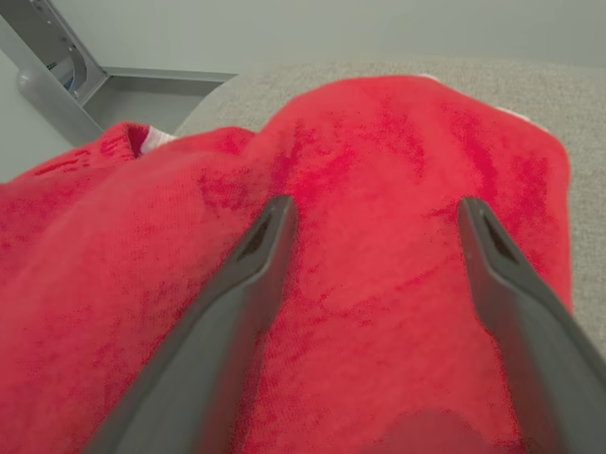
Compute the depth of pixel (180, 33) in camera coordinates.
64.1cm
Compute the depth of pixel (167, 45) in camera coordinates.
66.9cm
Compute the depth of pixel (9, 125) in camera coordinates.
51.2cm
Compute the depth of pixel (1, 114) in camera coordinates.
50.1cm
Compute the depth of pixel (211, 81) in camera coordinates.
70.6cm
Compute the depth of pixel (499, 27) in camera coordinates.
45.5cm
